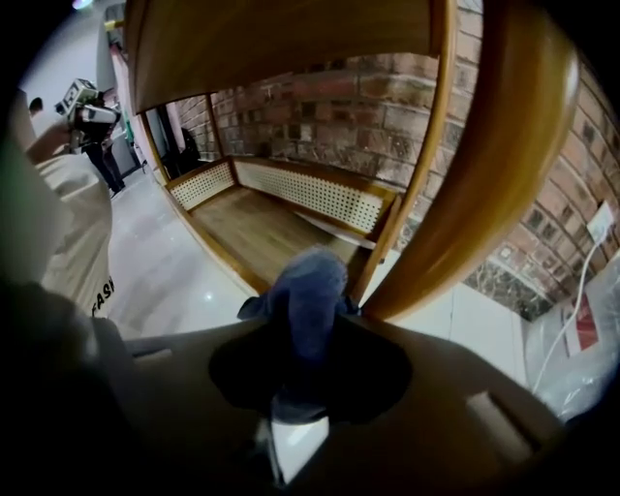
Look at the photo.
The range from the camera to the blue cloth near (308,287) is 9 cm.
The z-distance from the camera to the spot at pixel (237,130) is 50 cm.
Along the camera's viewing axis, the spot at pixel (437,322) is 27 cm out.
